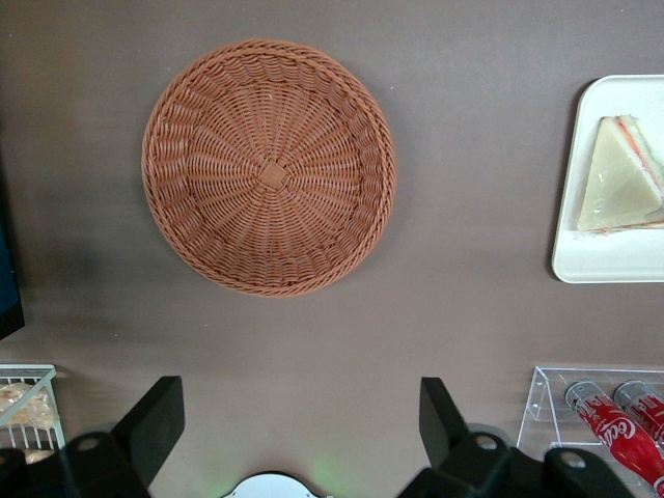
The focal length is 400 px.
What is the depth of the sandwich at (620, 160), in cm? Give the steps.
Actual size ≈ 13.9 cm
Edge pixels: (620, 116), (620, 229)
Size in pixels = 229 - 116 = 113 px
Depth = focal length · actual size / size in pixels = 400 · 13.9 / 113 = 49.2 cm
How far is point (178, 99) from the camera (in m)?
0.445
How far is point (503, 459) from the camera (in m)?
0.098
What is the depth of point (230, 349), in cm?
59.6
